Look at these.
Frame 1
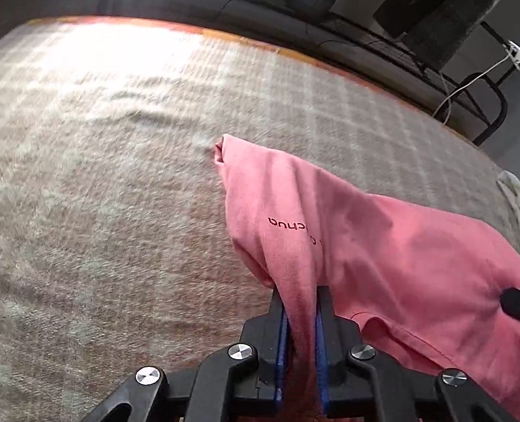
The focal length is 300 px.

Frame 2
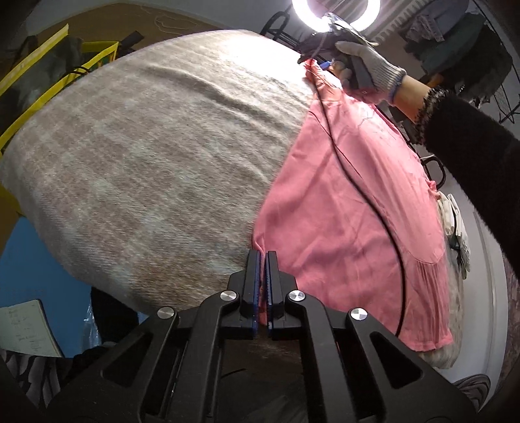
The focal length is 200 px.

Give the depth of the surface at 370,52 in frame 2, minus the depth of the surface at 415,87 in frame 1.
-98.9 cm

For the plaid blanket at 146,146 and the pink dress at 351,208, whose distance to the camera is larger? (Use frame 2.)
the pink dress

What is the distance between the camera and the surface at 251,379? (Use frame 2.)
8.7 cm

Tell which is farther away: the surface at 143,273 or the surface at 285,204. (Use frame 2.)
the surface at 285,204

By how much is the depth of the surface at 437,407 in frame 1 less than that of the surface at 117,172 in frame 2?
5.3 cm

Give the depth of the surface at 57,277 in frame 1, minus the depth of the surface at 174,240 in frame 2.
3.0 cm

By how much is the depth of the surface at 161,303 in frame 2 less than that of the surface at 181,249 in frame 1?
8.1 cm

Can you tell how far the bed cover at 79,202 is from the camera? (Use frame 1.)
16.3 cm

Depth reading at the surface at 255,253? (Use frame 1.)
12.4 cm

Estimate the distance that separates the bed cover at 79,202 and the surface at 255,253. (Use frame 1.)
12.0 cm

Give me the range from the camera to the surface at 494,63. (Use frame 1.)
103.9 cm

